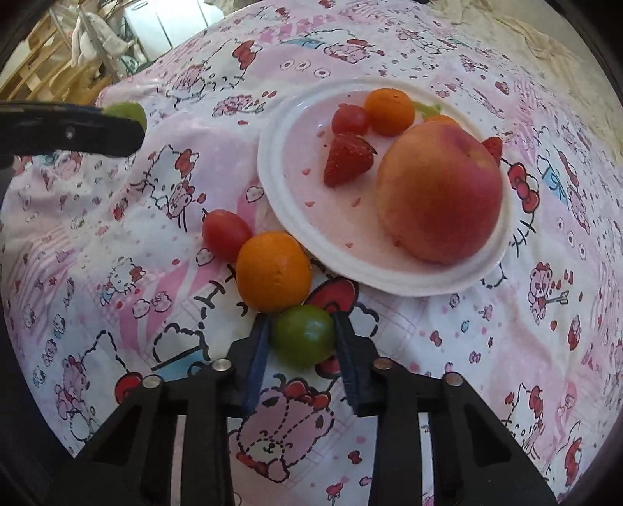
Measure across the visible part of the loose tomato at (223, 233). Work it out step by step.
Actual size ≈ 2.7 cm
Opposite edges: (211, 251), (237, 214)
Size in the image = sqrt((237 - 211)^2 + (251 - 214)^2) = 45 px
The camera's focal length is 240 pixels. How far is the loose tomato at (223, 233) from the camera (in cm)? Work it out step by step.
Depth = focal length * actual size / size in the image = 240 * 2.7 / 45 = 14.4 cm
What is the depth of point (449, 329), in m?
0.120
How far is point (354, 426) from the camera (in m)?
0.104
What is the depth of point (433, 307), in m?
0.127
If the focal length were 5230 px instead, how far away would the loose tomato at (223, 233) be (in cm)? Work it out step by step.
Depth = focal length * actual size / size in the image = 5230 * 2.7 / 45 = 313.8 cm
